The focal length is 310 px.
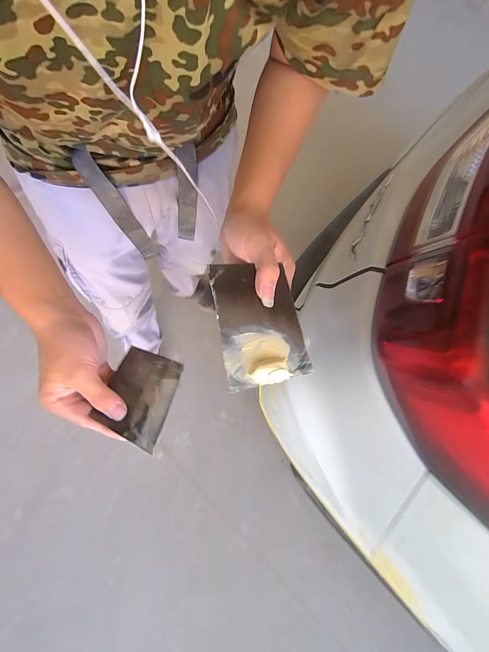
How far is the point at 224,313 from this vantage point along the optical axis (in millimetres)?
298

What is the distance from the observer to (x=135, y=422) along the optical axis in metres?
0.336

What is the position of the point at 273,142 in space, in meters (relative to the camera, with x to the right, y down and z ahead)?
(0.033, -0.210, 0.346)

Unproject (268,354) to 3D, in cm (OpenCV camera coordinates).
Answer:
(2.1, 2.5, 28.1)

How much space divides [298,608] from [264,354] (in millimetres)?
1283

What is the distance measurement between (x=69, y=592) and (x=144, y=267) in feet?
3.637

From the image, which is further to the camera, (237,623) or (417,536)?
(237,623)

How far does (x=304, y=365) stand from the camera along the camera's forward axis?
10.74 inches

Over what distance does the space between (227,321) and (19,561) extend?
4.307ft

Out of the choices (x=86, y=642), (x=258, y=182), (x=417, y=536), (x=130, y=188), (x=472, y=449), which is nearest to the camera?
(x=472, y=449)

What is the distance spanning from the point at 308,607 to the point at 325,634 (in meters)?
0.104

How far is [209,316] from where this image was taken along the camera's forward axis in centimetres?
128.8

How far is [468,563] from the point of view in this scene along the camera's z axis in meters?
0.340

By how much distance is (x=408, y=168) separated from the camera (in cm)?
44.9

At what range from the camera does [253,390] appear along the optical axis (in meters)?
1.271

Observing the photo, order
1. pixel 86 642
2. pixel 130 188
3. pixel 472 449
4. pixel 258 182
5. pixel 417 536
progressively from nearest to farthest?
pixel 472 449, pixel 258 182, pixel 417 536, pixel 130 188, pixel 86 642

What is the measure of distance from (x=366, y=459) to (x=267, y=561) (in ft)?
3.223

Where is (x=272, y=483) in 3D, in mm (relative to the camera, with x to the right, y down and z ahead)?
(104, 576, 1199)

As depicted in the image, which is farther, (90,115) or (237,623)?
(237,623)

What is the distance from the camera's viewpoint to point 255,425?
4.028 ft

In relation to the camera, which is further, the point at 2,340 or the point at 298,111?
the point at 2,340

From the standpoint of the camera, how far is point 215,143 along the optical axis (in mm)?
485

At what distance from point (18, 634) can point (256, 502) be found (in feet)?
2.722
